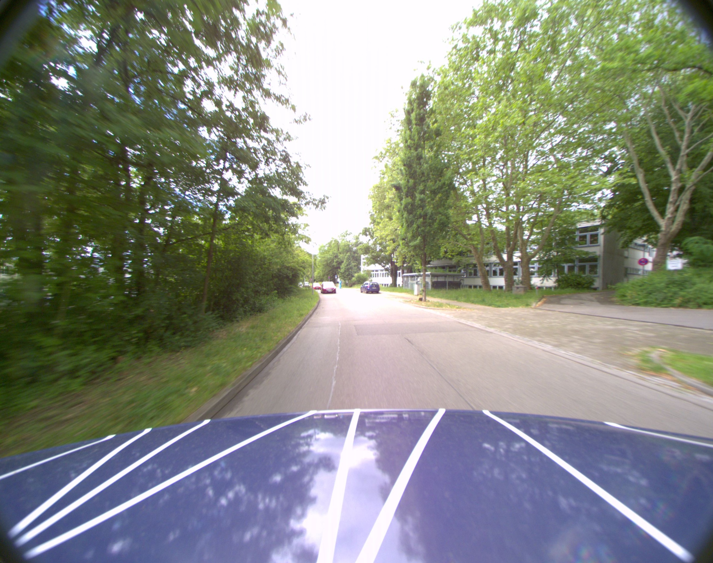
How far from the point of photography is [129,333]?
15.6 feet

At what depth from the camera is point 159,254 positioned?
656 cm

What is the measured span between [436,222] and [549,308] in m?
7.77

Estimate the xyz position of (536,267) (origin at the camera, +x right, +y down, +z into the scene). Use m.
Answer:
(26.50, -2.48, 37.07)

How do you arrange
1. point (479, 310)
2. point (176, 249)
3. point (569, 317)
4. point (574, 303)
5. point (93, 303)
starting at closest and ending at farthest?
1. point (93, 303)
2. point (176, 249)
3. point (569, 317)
4. point (479, 310)
5. point (574, 303)

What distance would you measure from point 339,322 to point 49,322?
7.62 m

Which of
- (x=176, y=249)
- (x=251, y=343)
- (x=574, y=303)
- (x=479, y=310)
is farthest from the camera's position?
(x=574, y=303)

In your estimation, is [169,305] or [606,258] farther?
[606,258]

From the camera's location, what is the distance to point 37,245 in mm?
4125

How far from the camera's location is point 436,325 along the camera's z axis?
29.4 ft

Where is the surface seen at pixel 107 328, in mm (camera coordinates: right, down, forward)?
(-4800, 842, 4802)

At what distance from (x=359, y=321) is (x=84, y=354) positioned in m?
7.63

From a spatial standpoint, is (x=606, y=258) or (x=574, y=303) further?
(x=606, y=258)

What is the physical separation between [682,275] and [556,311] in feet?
21.3

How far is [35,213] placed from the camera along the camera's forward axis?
3.14 meters

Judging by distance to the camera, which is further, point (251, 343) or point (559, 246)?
point (559, 246)

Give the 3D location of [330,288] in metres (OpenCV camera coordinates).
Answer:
(-3.65, 0.61, 33.83)

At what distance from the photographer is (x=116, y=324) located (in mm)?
4389

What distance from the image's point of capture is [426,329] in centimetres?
837

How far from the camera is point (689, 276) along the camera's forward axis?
12960 millimetres

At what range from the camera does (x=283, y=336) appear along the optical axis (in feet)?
23.1

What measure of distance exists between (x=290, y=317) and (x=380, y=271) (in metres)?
61.0

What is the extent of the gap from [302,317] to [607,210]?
31.6m
